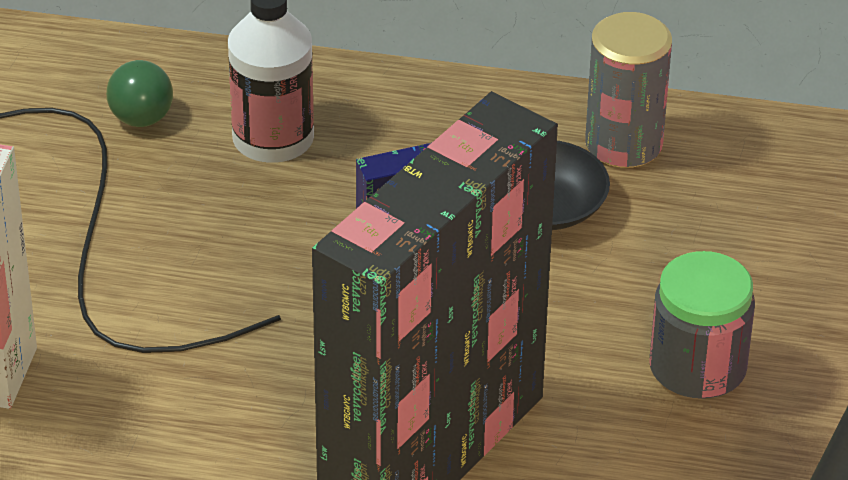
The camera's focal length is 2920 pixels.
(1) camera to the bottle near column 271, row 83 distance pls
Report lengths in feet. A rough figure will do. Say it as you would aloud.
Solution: Eight feet.
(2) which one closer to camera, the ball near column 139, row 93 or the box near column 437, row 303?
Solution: The box.
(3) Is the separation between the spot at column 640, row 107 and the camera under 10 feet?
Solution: Yes.
